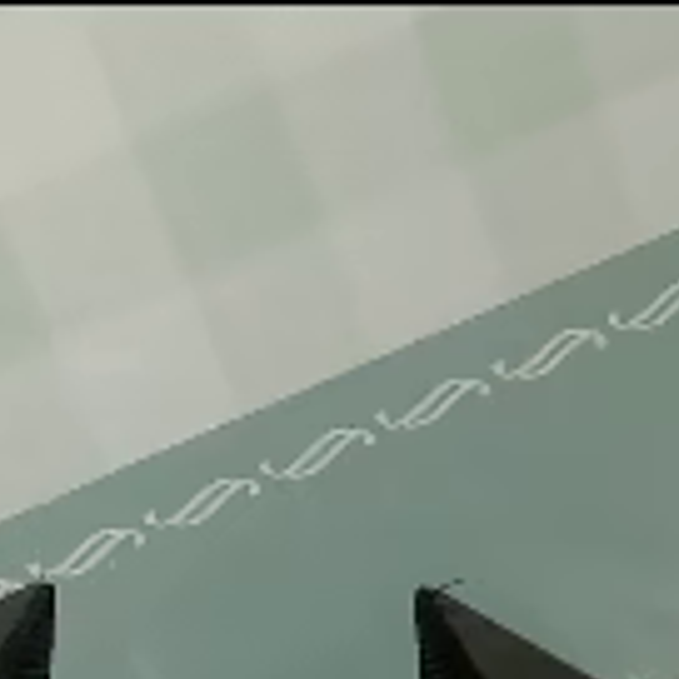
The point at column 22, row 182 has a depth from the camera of 30.3 centimeters.
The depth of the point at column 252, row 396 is 32.5 centimeters.
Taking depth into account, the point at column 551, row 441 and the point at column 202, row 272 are 11.1 centimeters apart.
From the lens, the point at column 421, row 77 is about 31.9 centimeters away.
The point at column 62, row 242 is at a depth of 30.8 centimeters.
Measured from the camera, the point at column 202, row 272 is 31.7 centimeters away.
